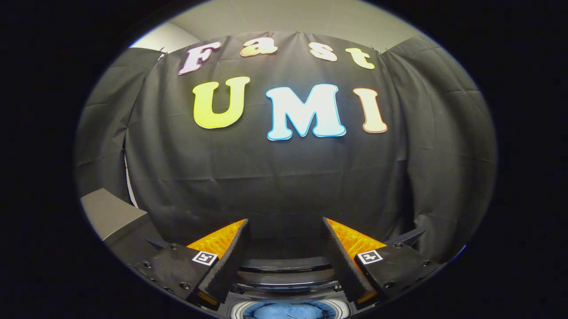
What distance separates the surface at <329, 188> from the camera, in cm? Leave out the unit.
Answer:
65.7
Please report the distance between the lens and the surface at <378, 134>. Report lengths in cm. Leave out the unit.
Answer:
64.8
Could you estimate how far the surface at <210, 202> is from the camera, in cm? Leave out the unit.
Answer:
62.3
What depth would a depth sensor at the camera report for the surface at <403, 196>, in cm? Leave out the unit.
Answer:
64.7
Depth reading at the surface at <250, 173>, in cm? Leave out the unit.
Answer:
63.4
